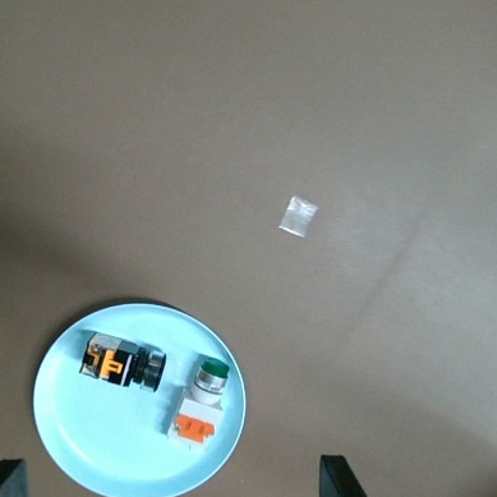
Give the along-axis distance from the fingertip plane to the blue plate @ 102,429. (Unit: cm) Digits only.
27.6
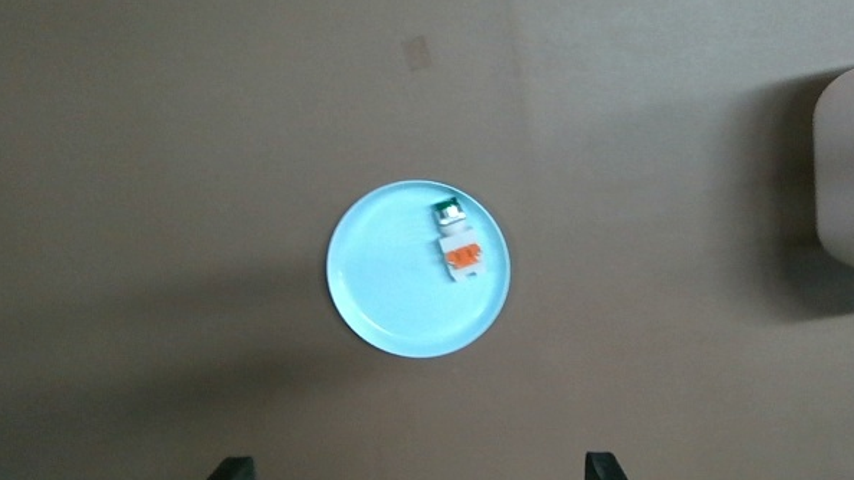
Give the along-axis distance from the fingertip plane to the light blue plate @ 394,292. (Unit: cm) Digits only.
41.7
